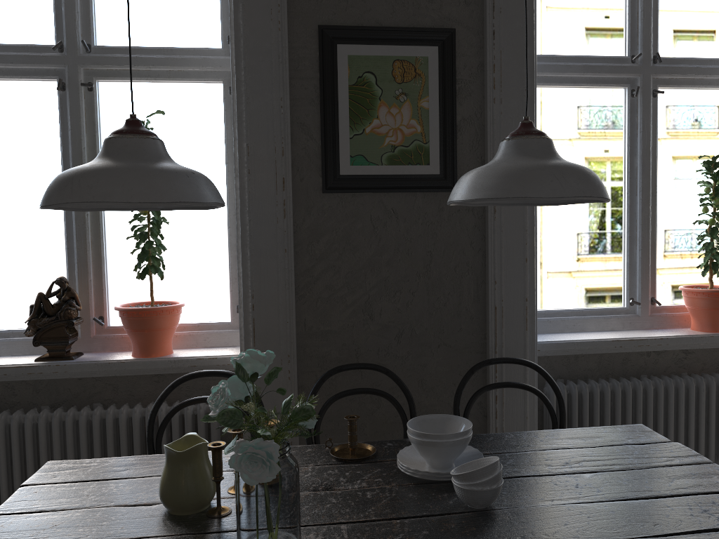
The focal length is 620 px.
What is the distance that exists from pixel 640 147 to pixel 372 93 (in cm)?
136

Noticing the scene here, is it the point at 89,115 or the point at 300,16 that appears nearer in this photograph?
the point at 300,16

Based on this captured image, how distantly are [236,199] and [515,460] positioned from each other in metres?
1.33

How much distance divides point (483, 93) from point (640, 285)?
4.06 feet

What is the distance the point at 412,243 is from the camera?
2404 mm

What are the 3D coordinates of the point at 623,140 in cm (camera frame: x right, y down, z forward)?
(113, -61, 295)

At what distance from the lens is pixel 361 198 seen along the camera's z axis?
2368 mm

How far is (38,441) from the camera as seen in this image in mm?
2440

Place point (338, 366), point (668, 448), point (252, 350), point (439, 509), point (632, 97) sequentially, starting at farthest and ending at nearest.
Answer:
point (632, 97) → point (338, 366) → point (668, 448) → point (439, 509) → point (252, 350)

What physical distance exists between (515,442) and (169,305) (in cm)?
142

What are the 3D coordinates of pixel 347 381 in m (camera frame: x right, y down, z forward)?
(-0.15, 0.43, 2.40)

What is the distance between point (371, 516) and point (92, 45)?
2.22 metres

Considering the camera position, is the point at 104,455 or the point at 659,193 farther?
the point at 659,193

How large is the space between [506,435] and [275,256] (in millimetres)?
1035

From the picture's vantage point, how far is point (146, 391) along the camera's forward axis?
251cm

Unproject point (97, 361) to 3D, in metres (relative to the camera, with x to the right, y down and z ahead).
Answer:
(-1.13, 0.36, 2.43)

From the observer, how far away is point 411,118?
2.37 metres

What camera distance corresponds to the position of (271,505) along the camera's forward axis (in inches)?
49.2

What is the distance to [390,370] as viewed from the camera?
2.26m

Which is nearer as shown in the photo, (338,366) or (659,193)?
(338,366)

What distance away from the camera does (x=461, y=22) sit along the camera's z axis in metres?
2.38

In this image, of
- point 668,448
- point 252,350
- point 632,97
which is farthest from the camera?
point 632,97

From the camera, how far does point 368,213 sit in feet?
7.79
